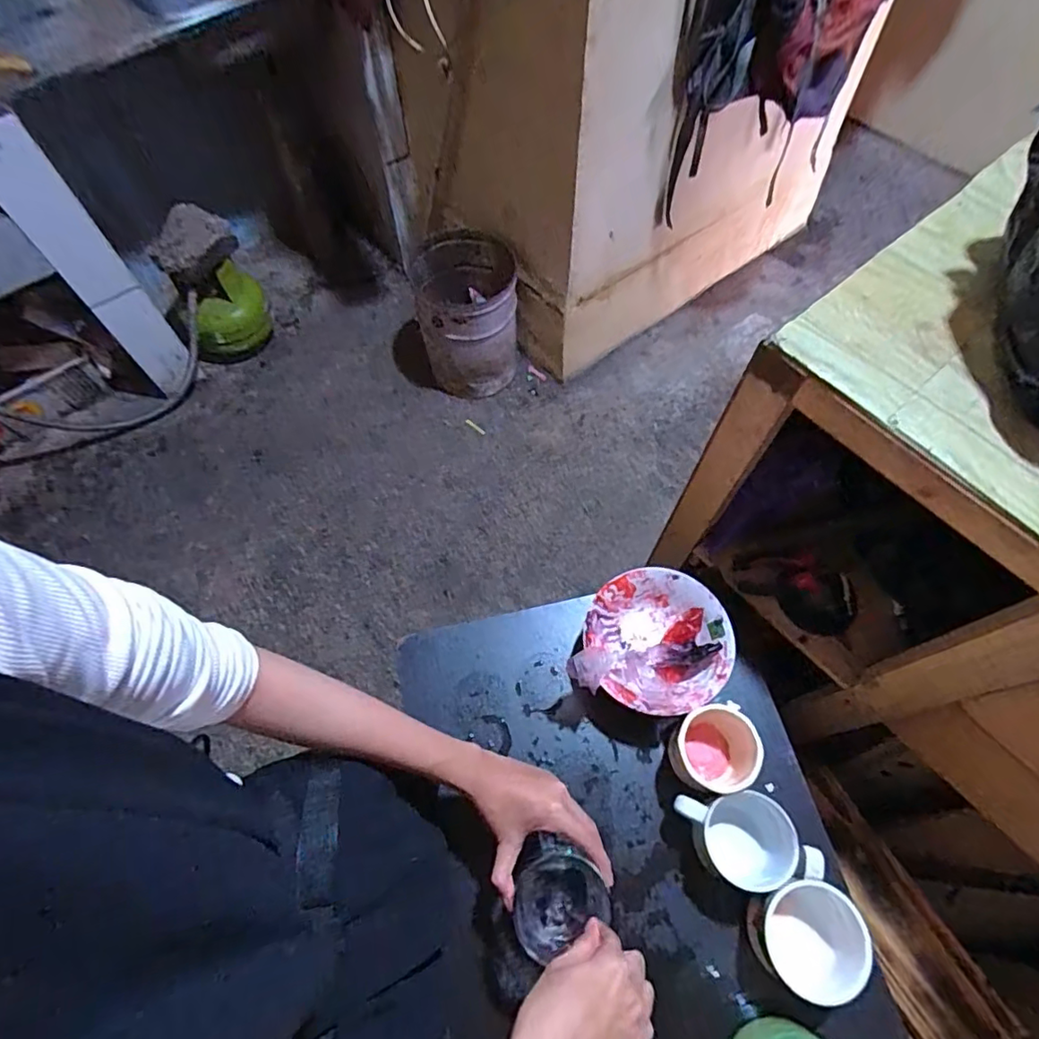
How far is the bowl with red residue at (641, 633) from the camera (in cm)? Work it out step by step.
Opposite edges: (570, 659), (735, 659)
Actual size ≈ 17.9 cm
Apparent size = 735 − 570 = 165 px
Focal length ≈ 570 px
Depth = focal length × actual size ÷ apparent size = 570 × 17.9 ÷ 165 = 61.8 cm
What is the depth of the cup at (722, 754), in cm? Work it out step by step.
Opposite edges: (667, 749), (764, 749)
Actual size ≈ 9.5 cm
Apparent size = 764 − 667 = 97 px
Depth = focal length × actual size ÷ apparent size = 570 × 9.5 ÷ 97 = 55.8 cm
